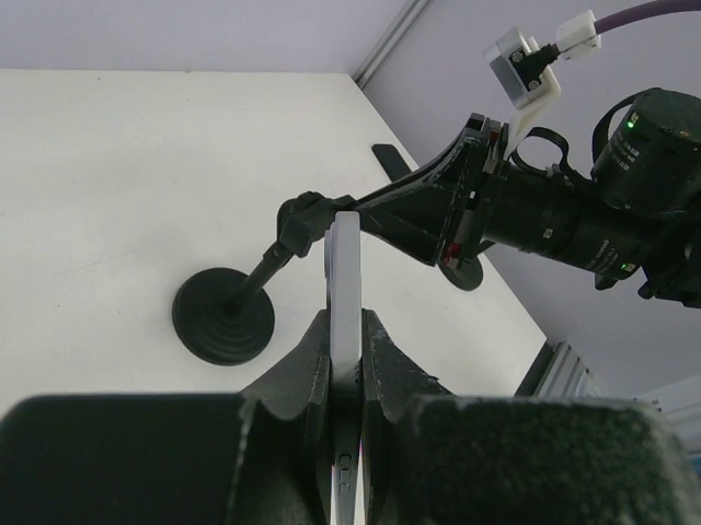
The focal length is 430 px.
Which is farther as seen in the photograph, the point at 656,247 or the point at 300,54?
the point at 300,54

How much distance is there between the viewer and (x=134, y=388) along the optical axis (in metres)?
0.387

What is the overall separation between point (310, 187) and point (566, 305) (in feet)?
1.894

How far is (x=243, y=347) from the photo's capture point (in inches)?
18.06

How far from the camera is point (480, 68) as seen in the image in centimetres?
82.2

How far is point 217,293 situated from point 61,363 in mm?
155

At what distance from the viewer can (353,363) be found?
0.337 ft

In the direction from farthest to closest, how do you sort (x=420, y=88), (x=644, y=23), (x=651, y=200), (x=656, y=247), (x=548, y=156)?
(x=420, y=88)
(x=548, y=156)
(x=644, y=23)
(x=656, y=247)
(x=651, y=200)

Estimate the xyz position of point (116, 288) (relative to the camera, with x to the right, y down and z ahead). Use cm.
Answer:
(-23.4, 1.9, 42.2)

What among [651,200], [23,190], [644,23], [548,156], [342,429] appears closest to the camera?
[342,429]

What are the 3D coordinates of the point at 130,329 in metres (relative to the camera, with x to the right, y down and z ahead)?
(-0.213, 0.058, 0.410)

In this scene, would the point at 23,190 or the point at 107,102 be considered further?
the point at 107,102

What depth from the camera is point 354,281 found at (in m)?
0.119

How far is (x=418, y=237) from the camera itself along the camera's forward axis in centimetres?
32.8

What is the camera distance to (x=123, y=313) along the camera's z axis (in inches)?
16.28

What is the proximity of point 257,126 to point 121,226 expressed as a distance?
295mm

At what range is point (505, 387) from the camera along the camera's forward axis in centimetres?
70.3

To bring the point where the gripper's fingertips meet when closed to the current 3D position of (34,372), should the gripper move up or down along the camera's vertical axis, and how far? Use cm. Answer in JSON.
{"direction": "down", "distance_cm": 6.8}

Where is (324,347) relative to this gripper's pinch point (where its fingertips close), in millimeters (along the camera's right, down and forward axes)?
(-5, 2, -44)

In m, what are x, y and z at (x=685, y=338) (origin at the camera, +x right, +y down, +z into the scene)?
(0.597, 0.125, 0.764)

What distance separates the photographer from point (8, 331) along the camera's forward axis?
0.353m

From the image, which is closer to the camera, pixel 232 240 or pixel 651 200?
pixel 651 200

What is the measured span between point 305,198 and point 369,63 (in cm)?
72.0

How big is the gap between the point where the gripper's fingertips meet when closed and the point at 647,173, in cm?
20.6

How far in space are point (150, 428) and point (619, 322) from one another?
0.955 metres

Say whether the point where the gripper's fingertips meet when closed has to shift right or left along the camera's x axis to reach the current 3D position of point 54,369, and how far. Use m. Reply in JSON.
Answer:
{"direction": "left", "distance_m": 0.250}

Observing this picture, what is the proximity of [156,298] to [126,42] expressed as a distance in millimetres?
342
